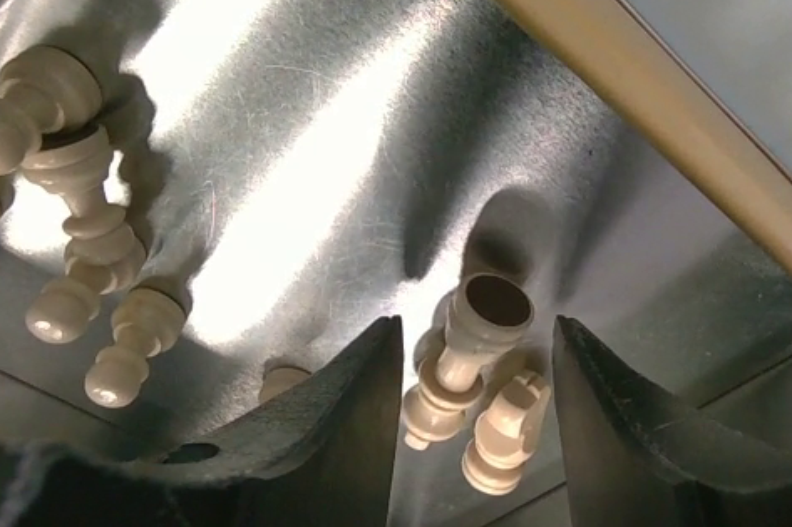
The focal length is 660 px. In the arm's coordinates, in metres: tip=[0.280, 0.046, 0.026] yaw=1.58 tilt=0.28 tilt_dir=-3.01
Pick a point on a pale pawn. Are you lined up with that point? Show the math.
Pale pawn: at (47, 91)
Spot straight below the gripper: (475, 326)
Error right in the image ≈ -0.076 m
Error up in the image ≈ 0.057 m
Image right, in the arm's axes = (cos(yaw), sin(yaw)) = (cos(1.58), sin(1.58)) = (-0.009, 1.000)
Image up, in the arm's axes = (-sin(yaw), cos(yaw)) = (-1.000, -0.009)
Move = error right * image right + error up * image up = -0.076 * (-0.009, 1.000) + 0.057 * (-1.000, -0.009) = (-0.056, -0.077) m
Target = tip + move = (0.280, 0.046) + (-0.056, -0.077) = (0.224, -0.031) m
Length of the move = sqrt((-0.056)^2 + (-0.077)^2) = 0.095 m
Lined up (within 0.02 m)? 0.095 >= 0.02, so no
